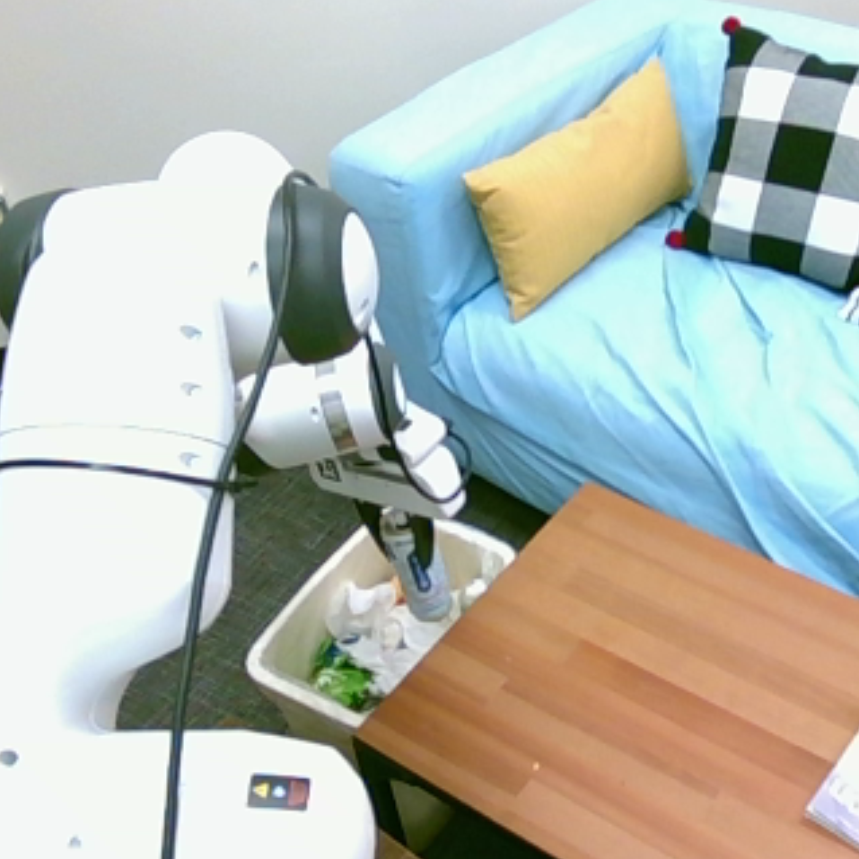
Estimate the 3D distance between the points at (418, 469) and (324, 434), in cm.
13.8
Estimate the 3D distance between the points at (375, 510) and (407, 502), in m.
0.081
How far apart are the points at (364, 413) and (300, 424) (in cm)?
5.9
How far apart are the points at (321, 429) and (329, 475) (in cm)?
22.8
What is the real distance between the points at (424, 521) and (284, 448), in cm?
25.2
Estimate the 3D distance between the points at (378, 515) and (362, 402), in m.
0.270
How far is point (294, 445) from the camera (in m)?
0.994
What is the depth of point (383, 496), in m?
1.184
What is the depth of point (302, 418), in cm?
98.3
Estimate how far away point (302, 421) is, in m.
0.984
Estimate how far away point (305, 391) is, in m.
0.983
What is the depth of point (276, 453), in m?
0.994
